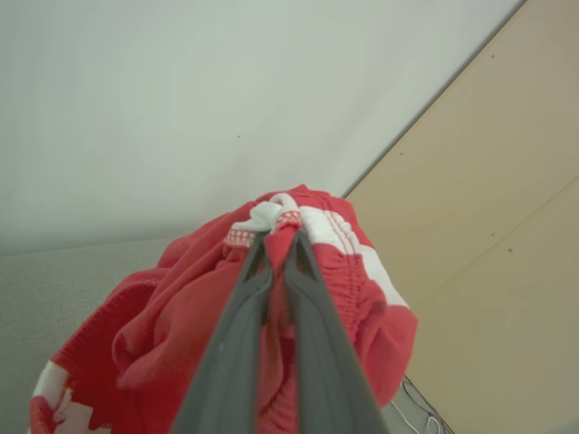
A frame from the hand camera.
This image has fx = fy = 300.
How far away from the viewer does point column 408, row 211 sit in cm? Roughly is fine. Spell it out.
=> Ninety-five centimetres
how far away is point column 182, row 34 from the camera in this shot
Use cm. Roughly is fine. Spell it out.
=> Forty-five centimetres
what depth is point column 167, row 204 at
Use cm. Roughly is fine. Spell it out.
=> Sixty-seven centimetres
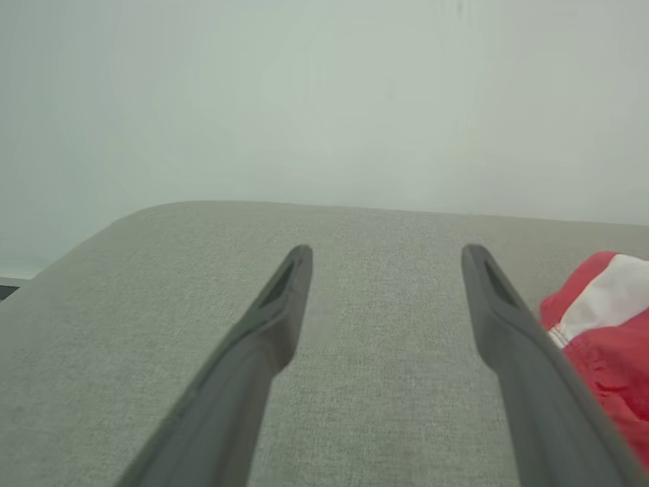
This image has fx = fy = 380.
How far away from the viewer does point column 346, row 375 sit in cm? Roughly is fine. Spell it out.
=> Twenty-three centimetres
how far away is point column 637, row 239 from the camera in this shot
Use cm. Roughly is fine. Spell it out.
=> Thirty-six centimetres
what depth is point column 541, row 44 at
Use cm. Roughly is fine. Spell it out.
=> Forty-eight centimetres
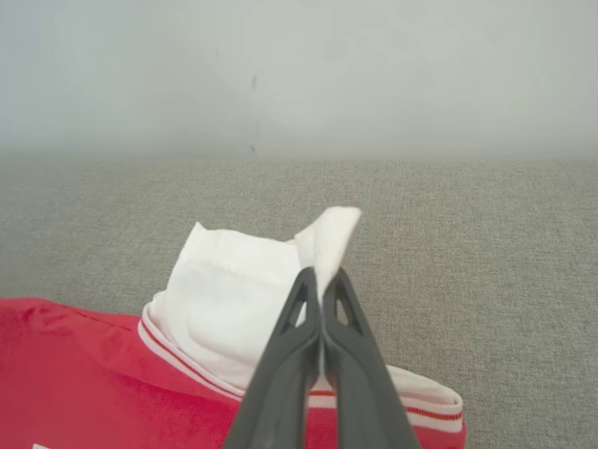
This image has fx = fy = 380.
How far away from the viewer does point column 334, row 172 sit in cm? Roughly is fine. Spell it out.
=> Thirty centimetres
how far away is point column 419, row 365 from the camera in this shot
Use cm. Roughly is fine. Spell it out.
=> Eighteen centimetres
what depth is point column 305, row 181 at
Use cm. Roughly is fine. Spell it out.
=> Thirty centimetres
